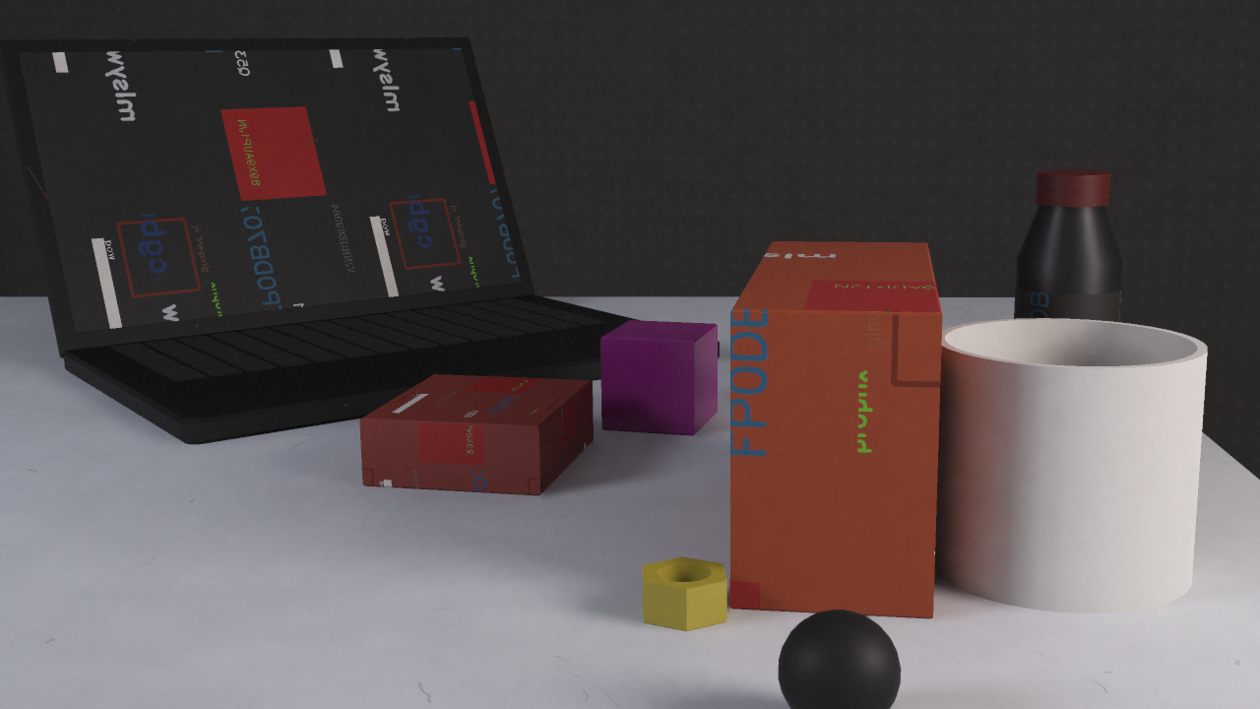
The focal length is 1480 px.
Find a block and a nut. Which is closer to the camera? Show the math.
Block: at (659, 377), depth ≈ 67.6 cm
Nut: at (684, 594), depth ≈ 44.7 cm
Depths: 44.7 < 67.6
Closer to the camera: nut
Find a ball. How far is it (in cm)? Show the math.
Position in the image: (839, 664)
Edges: (779, 659), (898, 659)
Size in pixels = 898 - 779 = 119 px
Physical size ≈ 3.0 cm
Distance from the camera = focal length · physical size / size in pixels = 1480 · 3.0 / 119 = 37.3 cm
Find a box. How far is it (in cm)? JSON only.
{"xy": [477, 434], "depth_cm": 58.9}
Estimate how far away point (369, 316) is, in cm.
92.2
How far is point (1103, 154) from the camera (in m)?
2.73
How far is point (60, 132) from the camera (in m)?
0.86
